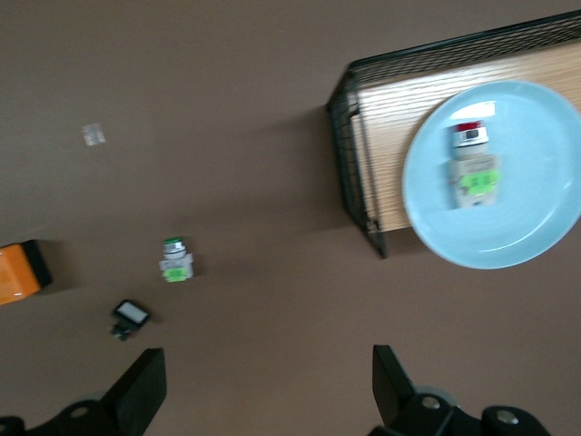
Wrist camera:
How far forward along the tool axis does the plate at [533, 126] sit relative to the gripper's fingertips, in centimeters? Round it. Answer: Still 20cm.
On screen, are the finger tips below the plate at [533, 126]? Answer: Yep.
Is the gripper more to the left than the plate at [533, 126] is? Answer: Yep.
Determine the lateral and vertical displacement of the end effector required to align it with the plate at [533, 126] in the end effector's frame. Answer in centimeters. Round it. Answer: It's 25cm right and 14cm up in the gripper's frame.
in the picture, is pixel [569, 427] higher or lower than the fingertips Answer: Pixel [569, 427] is lower in the picture.
